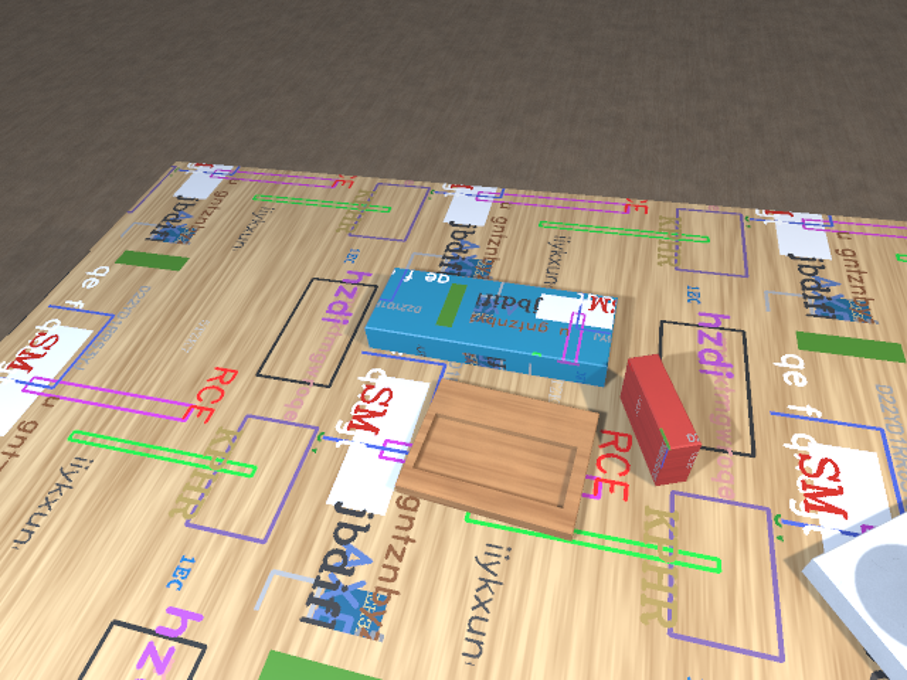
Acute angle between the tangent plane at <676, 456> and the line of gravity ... 0 deg
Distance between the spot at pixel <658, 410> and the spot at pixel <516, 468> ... 3.3 inches
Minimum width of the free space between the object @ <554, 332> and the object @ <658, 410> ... 0.5 inches
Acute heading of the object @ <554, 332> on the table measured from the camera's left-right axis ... 16 deg
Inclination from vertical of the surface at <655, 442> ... 0 deg
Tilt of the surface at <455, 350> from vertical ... 0 deg
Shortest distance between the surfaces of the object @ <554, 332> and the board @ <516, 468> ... 0.8 inches
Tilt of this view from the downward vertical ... 42 deg
